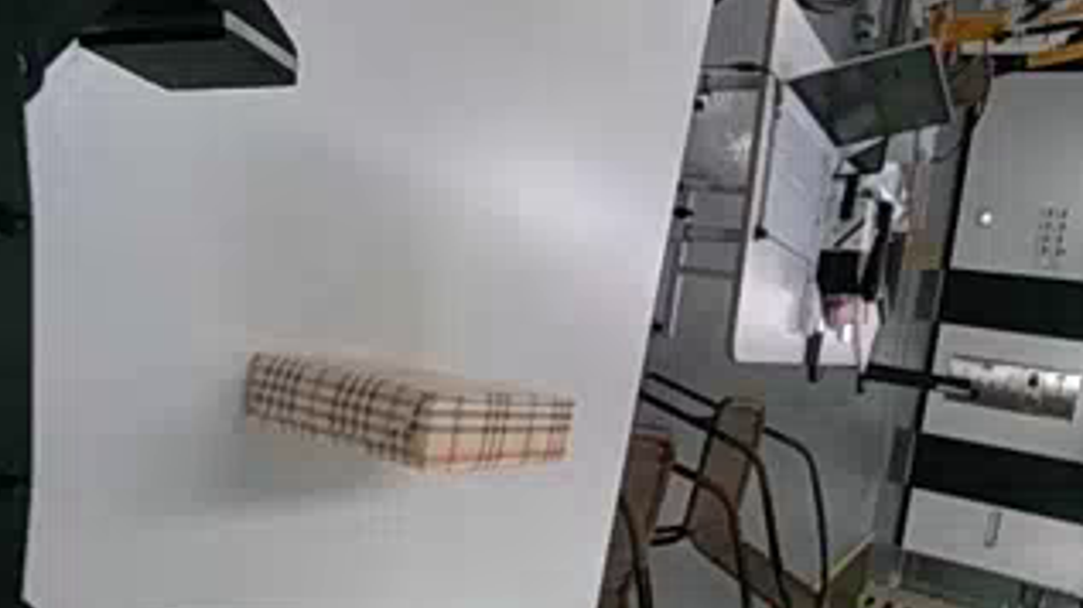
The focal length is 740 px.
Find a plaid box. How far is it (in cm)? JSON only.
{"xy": [415, 415], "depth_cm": 27.4}
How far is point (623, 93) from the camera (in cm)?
55.8
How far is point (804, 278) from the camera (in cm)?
146.8
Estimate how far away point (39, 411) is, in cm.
24.8
